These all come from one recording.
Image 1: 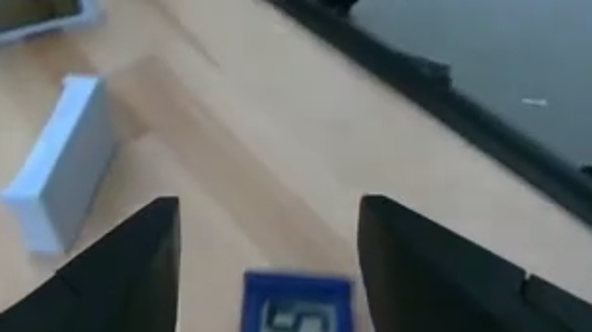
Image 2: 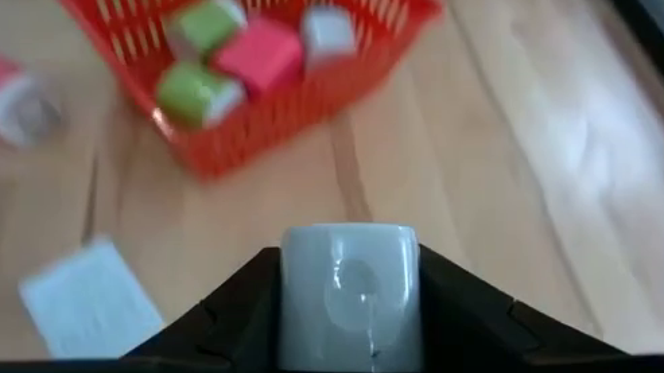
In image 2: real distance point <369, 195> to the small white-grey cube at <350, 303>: 140mm
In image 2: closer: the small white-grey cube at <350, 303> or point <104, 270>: the small white-grey cube at <350, 303>
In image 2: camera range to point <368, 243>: 89mm
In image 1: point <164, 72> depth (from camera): 290mm
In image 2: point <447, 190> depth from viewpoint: 235mm
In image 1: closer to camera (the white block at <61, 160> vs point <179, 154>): the white block at <61, 160>
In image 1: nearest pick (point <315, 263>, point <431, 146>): point <315, 263>
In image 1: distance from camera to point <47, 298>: 67mm
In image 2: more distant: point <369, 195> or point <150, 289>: point <369, 195>
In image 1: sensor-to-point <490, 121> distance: 265mm
